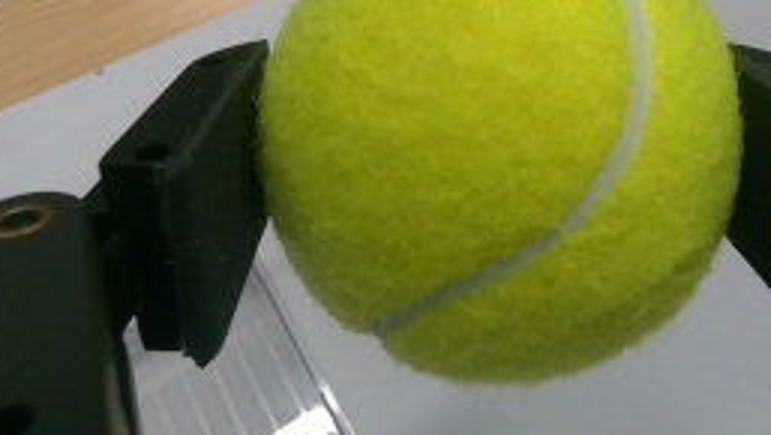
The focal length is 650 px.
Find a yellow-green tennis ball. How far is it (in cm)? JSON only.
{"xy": [502, 136], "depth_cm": 7.7}
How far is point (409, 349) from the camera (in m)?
0.089
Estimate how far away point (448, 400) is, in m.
0.228
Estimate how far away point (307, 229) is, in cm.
9.0
